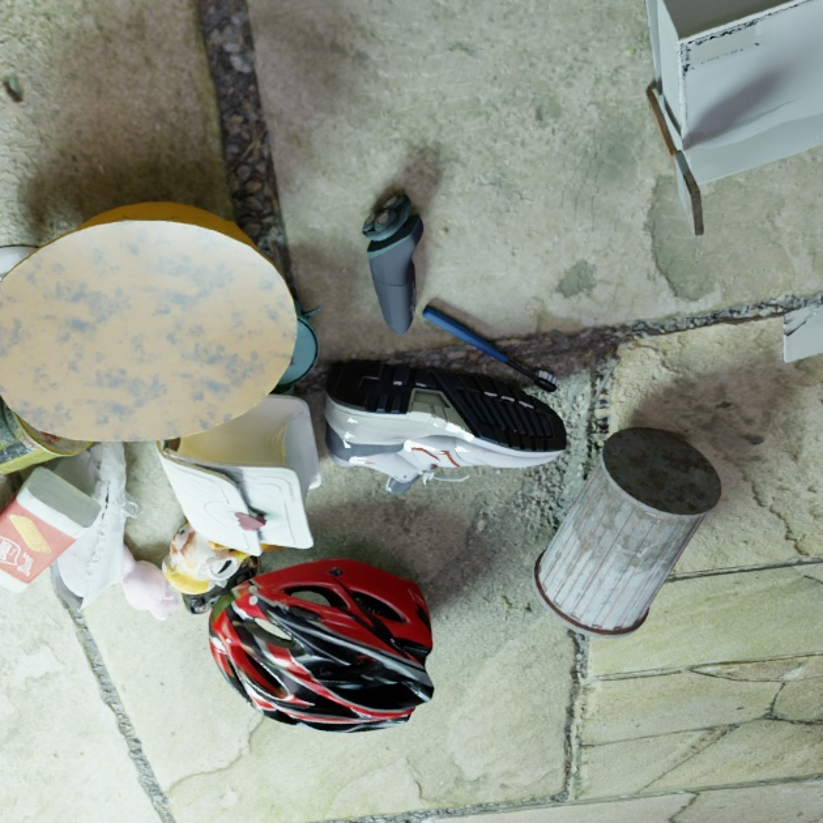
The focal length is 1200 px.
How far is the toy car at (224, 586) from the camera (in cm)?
135.5
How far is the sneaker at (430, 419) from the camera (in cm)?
117.9
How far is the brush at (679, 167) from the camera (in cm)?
90.4
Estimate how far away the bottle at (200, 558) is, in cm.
129.5
